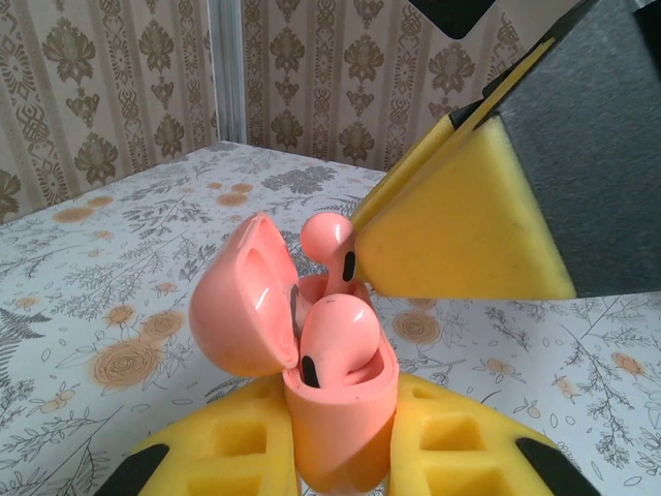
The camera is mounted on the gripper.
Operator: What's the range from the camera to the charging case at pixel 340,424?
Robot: Roughly 0.065 metres from the viewpoint.
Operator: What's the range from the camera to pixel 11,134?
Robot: Roughly 0.456 metres from the viewpoint.
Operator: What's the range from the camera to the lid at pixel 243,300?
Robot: Roughly 0.060 metres from the viewpoint.
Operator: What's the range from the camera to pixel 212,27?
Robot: Roughly 0.696 metres from the viewpoint.
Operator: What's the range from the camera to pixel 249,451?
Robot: Roughly 0.070 metres from the viewpoint.
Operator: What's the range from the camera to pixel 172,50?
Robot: Roughly 0.637 metres from the viewpoint.
